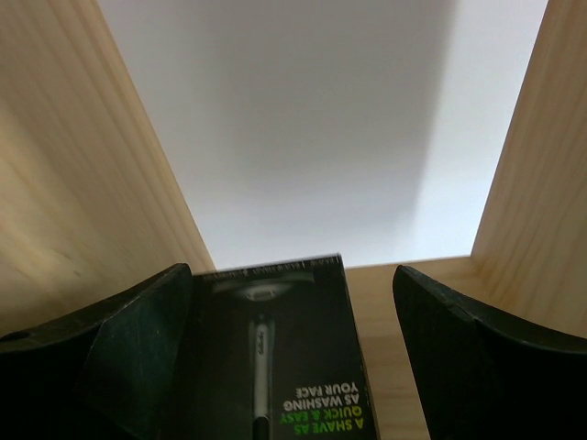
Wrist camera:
- depth from camera for the black razor box near (x=275, y=357)
Give it in metres.
= 0.176
- depth from camera for the spot at (x=456, y=142)
Give it in metres.
= 0.301
- depth from camera for the spot at (x=181, y=31)
Give it in metres.
= 0.215
